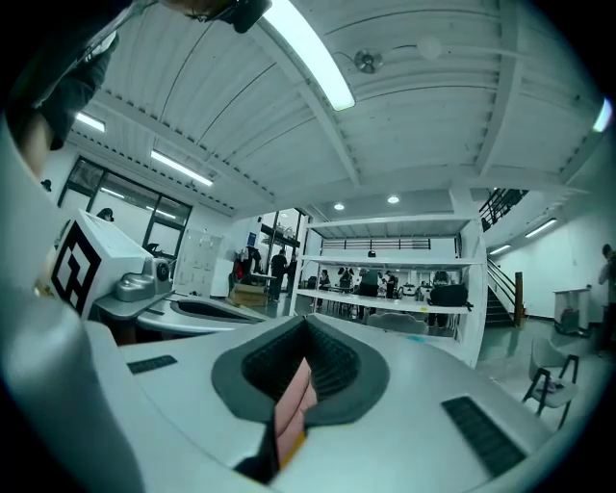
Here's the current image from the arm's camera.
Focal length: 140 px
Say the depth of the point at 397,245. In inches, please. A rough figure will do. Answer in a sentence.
The distance from the camera to the point at 397,245 is 183 in.
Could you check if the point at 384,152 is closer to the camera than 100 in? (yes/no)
Yes
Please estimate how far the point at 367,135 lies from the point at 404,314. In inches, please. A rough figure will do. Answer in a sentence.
The actual distance between the point at 367,135 and the point at 404,314 is close to 89 in.
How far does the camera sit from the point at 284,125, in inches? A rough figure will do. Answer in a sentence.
Relative to the camera, the point at 284,125 sits at a depth of 59 in.
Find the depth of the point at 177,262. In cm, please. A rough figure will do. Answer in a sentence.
Along the camera's viewing axis, the point at 177,262 is 286 cm out.
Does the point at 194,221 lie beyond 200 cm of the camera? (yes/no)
Yes
